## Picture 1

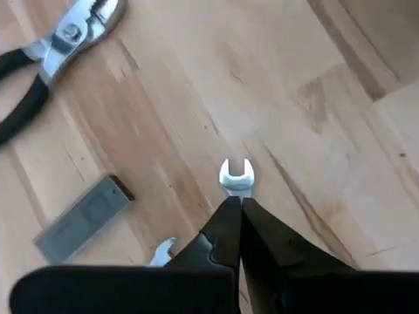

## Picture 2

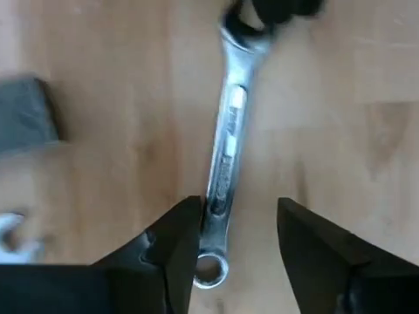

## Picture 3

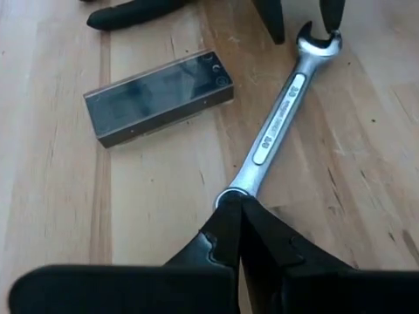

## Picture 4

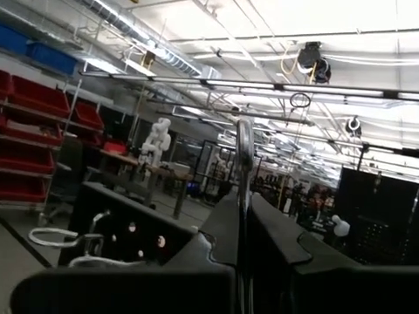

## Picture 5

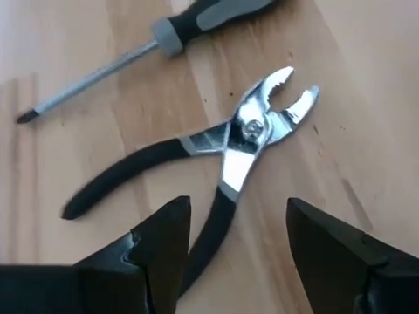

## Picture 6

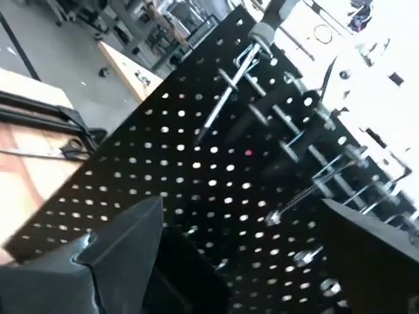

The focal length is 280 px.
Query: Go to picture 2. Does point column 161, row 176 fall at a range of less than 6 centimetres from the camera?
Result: no
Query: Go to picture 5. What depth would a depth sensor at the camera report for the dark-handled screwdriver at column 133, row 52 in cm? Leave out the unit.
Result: 17.6
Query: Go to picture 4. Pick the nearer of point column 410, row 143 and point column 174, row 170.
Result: point column 174, row 170
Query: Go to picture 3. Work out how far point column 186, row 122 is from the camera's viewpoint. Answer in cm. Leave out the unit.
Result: 13.3
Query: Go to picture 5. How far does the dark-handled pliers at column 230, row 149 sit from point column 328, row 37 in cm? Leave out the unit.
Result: 9.4
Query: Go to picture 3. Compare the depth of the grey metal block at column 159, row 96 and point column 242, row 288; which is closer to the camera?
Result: point column 242, row 288
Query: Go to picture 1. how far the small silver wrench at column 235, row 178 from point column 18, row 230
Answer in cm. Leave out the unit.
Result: 15.4
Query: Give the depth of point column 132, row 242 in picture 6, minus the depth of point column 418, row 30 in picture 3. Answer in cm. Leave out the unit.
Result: -7.7
